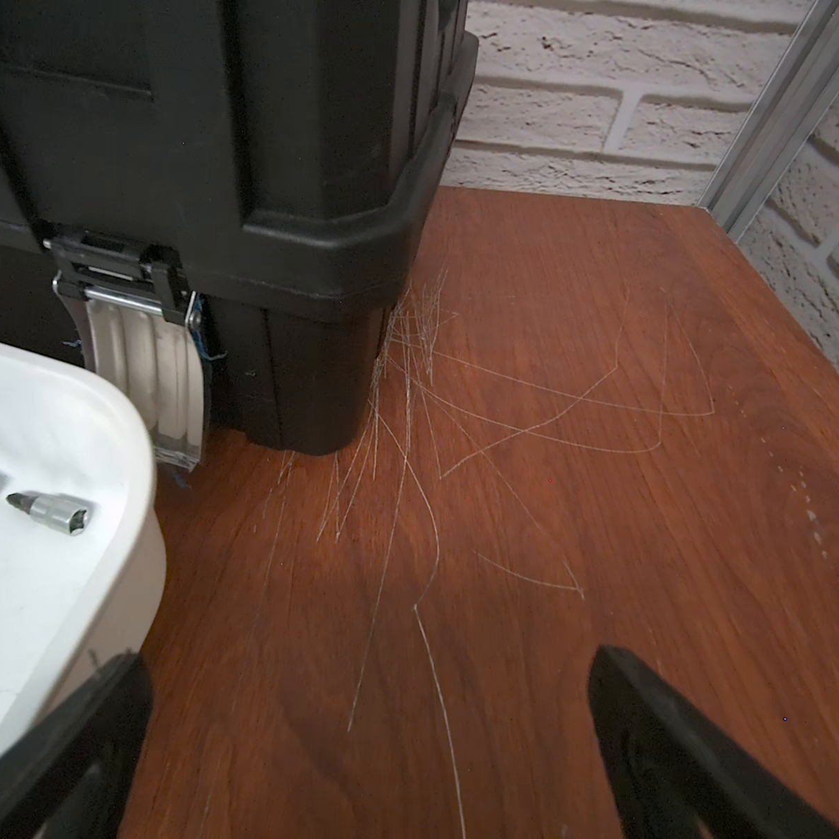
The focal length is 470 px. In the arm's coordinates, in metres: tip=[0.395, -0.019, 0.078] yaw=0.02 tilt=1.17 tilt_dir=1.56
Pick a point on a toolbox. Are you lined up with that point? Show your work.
Toolbox: at (132, 187)
Going straight down, the gripper lands at: (359, 737)
Error right in the picture: about -0.067 m
Error up in the picture: about 0.095 m
Picture right, in the arm's axes = (cos(yaw), sin(yaw)) = (cos(0.02), sin(0.02)) = (1.000, 0.020)
Picture up, in the arm's axes = (-sin(yaw), cos(yaw)) = (-0.020, 1.000)
Move = error right * picture right + error up * picture up = -0.067 * (1.000, 0.020) + 0.095 * (-0.020, 1.000) = (-0.069, 0.094) m
Goal = tip + move = (0.395, -0.019) + (-0.069, 0.094) = (0.326, 0.075) m
Distance to move = sqrt((-0.069)^2 + 0.094^2) = 0.117 m
Lined up (within 0.02 m)? 0.117 >= 0.02, so no
